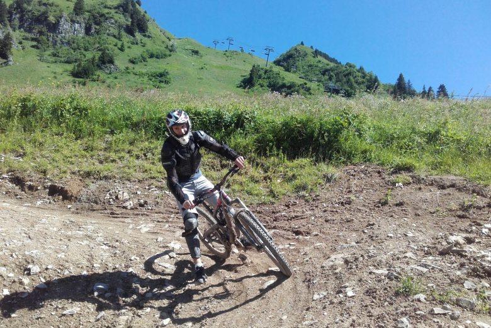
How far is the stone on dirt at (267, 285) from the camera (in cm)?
487.5
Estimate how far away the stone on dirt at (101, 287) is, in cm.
508.2
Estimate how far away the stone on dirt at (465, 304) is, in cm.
359.6
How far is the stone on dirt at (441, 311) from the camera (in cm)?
351.1
